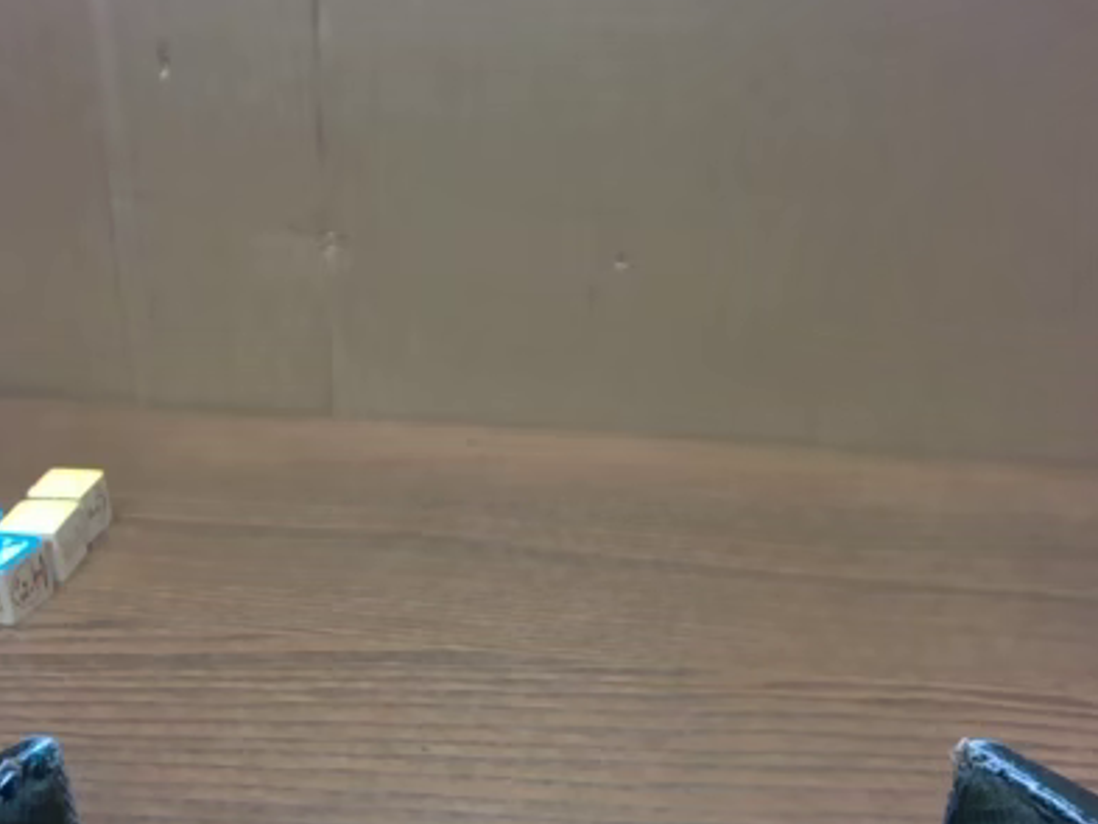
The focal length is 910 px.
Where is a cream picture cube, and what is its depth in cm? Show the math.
Location: (43, 518)
Opposite edges: (23, 503), (85, 555)
Size in the image = √((85 - 23)² + (555 - 503)²) = 81 px
Actual size ≈ 3.9 cm
Distance = focal length × actual size / size in the image = 910 × 3.9 / 81 = 43.8 cm
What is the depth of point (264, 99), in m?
0.557
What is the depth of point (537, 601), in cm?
44.6
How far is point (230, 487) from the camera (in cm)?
54.3
